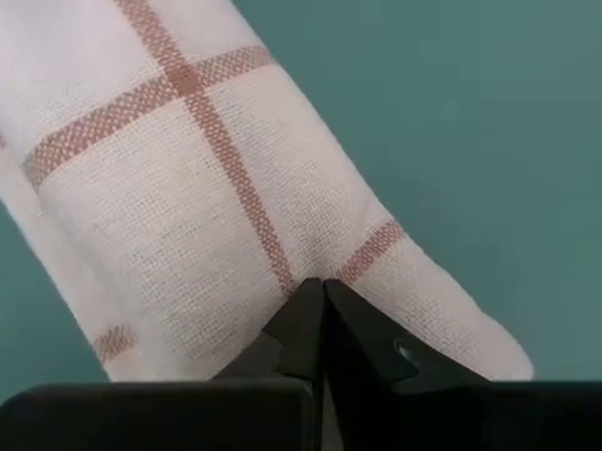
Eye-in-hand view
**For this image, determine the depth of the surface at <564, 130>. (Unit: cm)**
Roughly 14.8 cm from the viewpoint.

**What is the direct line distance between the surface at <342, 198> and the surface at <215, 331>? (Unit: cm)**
About 4.7 cm apart.

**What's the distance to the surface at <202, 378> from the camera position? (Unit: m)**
It's about 0.103 m away.

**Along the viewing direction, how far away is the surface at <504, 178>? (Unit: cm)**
It's roughly 14.0 cm from the lens.

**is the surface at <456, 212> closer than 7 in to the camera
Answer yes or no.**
Yes

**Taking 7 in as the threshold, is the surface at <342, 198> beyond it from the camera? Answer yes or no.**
No

